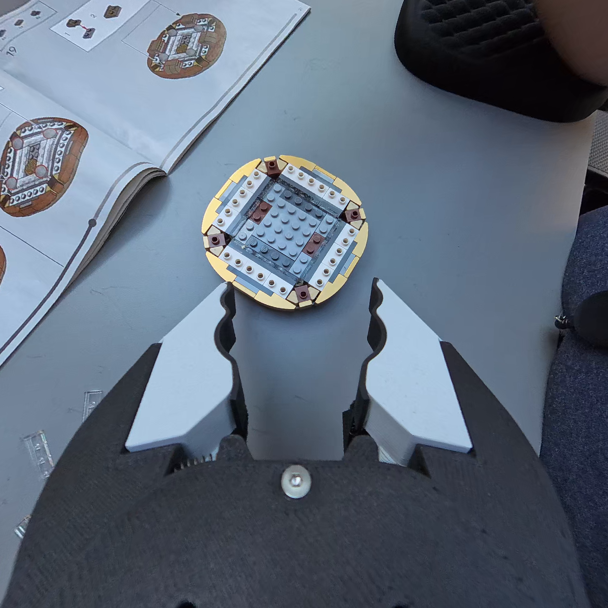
Does the surface at (566, 253) appear deeper in the image than the surface at (79, 409)? True or false?

true

Checking: how far is the surface at (268, 8) from my camera right now? A rough figure will do.

Somewhere near 0.22 m.

Quick sanity check: the surface at (498, 212) more than 0.1 m out from the camera? True or false?

true

